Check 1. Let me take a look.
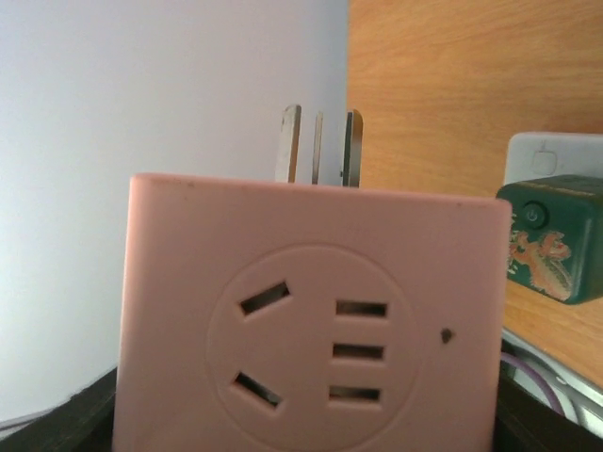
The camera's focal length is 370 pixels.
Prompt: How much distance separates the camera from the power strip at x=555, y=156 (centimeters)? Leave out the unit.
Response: 23.6

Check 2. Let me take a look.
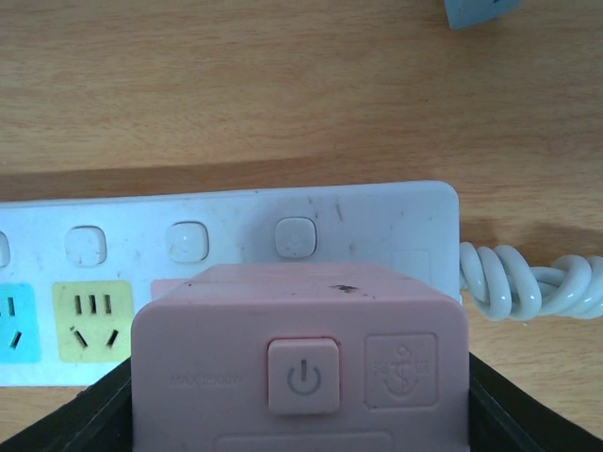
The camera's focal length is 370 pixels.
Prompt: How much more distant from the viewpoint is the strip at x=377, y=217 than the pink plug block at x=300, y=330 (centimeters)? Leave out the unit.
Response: 7.0

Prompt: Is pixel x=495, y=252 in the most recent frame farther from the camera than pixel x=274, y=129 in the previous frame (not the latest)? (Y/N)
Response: N

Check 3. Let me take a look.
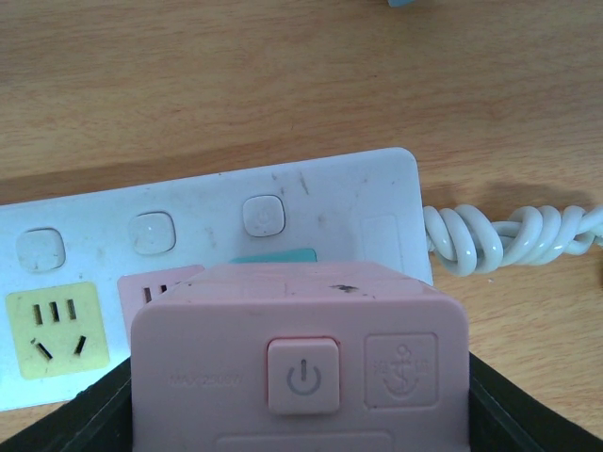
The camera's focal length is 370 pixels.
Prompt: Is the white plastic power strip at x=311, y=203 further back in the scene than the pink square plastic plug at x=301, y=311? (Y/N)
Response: Y

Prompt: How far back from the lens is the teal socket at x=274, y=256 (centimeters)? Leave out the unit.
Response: 13.9

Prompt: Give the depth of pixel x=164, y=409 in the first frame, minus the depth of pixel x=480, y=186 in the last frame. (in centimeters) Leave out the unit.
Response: -10.8

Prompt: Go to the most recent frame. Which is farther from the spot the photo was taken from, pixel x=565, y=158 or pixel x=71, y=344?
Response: pixel x=565, y=158

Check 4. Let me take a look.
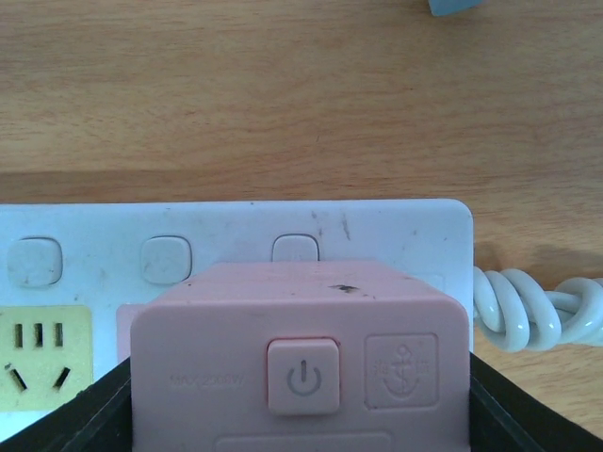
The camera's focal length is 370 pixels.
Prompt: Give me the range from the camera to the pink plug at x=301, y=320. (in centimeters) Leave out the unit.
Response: 6.6

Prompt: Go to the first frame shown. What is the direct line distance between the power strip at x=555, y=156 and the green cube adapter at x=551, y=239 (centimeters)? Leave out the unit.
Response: 8.0

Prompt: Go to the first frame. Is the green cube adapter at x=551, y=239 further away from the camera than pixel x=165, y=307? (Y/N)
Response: Y

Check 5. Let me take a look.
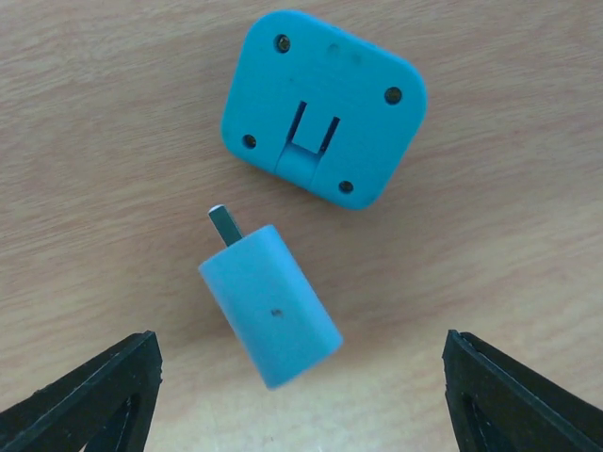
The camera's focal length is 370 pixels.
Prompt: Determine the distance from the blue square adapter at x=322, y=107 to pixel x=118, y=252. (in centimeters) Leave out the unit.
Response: 9.6

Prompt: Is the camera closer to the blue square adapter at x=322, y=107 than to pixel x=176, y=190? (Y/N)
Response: Y

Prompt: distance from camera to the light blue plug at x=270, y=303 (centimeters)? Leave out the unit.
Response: 10.5

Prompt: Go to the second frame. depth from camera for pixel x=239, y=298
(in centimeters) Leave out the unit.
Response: 6.8

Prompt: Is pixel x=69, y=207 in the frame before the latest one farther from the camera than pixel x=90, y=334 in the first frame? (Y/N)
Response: N

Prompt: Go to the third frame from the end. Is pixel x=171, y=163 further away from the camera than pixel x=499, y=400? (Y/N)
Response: Y

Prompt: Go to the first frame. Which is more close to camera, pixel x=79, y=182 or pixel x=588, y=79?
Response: pixel x=588, y=79

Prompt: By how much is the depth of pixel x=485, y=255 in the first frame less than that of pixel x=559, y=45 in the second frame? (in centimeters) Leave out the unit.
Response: 9.1

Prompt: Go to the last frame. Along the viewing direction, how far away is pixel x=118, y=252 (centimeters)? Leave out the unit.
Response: 14.5

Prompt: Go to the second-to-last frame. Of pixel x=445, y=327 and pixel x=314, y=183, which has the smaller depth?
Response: pixel x=445, y=327

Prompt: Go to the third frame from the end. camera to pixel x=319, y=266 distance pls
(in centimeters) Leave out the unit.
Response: 12.2

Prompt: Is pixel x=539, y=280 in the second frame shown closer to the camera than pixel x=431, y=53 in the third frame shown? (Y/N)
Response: Y

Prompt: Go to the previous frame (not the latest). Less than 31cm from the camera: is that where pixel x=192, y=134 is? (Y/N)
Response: Y

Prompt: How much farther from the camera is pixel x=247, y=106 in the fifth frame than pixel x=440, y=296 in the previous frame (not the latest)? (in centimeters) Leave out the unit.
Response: 6.0

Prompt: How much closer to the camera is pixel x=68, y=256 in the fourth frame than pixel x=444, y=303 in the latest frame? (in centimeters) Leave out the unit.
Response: 3.1

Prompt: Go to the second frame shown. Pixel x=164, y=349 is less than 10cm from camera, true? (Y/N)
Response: Y

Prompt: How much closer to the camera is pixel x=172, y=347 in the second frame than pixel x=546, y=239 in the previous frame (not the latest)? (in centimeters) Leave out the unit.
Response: 9.0

